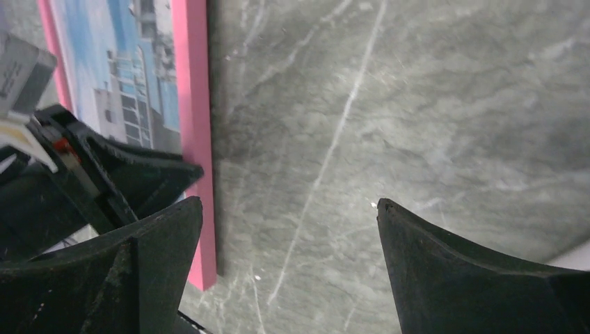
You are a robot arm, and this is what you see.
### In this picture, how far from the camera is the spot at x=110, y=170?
I'd say 219 mm.

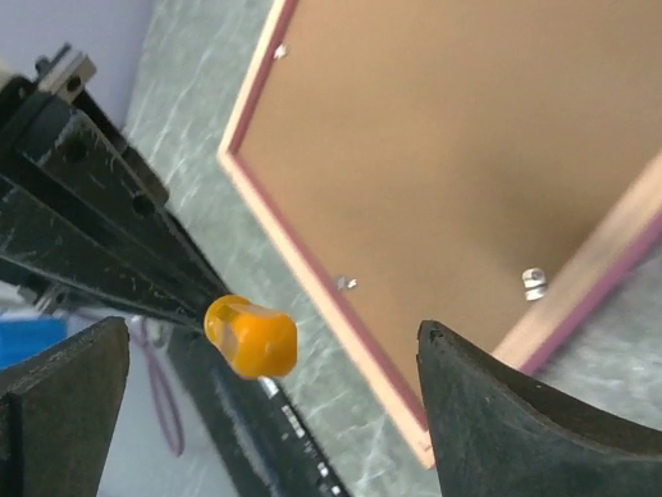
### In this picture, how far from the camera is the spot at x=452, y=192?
I'd say 324 mm.

